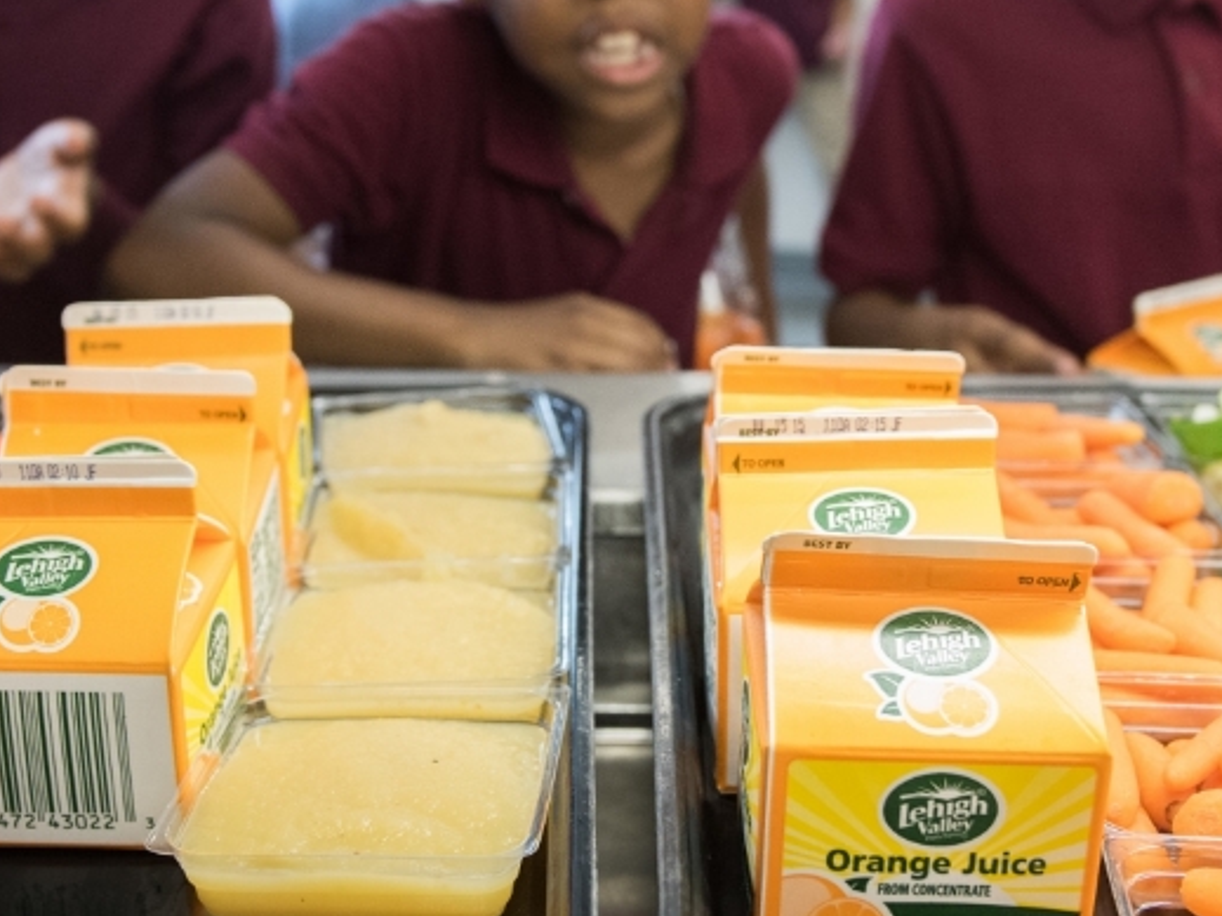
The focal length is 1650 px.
**What's the distance from my viewpoint to the orange juice carton near (924,749)? Give it in mm. Roughly is fine.**
340 mm.

**Camera distance of the plastic-wrapped food container near (356,815)? Give it in mm. Roughly is fine.**
373 mm.

